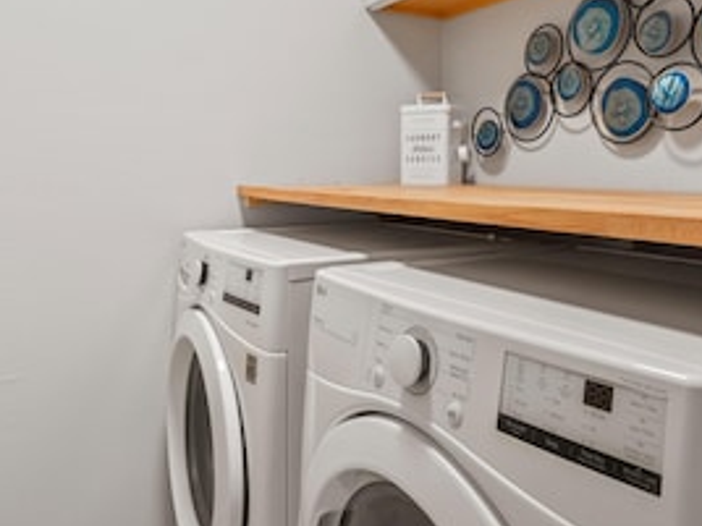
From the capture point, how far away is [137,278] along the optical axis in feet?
5.48

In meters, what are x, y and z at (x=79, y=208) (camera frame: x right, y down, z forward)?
(-0.64, -0.14, 1.59)

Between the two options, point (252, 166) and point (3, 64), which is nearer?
point (3, 64)

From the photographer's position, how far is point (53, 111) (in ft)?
5.03

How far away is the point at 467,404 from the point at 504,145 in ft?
4.18

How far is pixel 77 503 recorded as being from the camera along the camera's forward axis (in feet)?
5.51

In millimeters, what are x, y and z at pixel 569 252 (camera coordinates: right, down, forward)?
(433, -26, 1243)

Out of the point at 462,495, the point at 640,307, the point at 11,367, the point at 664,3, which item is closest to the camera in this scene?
the point at 462,495

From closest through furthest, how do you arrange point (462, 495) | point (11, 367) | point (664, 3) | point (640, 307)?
point (462, 495) < point (640, 307) < point (664, 3) < point (11, 367)

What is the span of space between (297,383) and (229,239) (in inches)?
20.5

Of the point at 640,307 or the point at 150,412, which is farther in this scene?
the point at 150,412

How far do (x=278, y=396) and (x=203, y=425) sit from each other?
545mm

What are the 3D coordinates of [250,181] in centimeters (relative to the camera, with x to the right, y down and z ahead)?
(-27, -23, 179)

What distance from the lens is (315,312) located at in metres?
0.93

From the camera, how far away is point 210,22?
5.49 ft

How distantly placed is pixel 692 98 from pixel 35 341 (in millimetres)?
1573

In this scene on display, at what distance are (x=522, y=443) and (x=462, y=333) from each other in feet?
0.41

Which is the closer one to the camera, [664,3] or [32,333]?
[664,3]

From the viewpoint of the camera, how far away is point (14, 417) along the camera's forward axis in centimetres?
159

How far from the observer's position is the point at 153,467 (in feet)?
5.73

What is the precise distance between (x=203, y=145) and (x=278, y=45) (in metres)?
0.36

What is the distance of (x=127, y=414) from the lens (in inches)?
67.2

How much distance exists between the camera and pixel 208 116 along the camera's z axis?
171 cm
